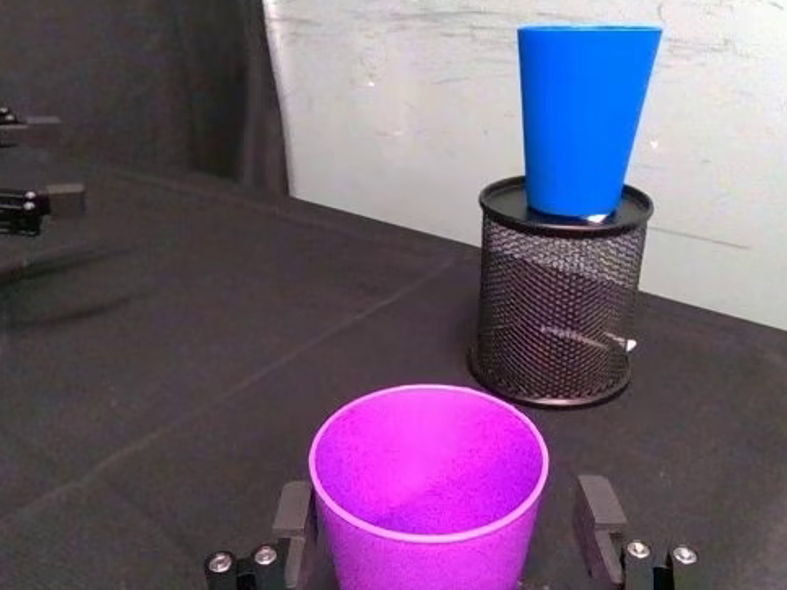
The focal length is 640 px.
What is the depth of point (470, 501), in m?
0.208
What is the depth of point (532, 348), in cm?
31.7
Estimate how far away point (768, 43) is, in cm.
56.9
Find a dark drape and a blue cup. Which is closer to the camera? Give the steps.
Dark drape: at (104, 17), depth ~ 81.5 cm
Blue cup: at (582, 73), depth ~ 26.6 cm
Comparison: 26.6 < 81.5
Closer: blue cup
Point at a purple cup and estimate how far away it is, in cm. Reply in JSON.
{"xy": [426, 472], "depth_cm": 21.1}
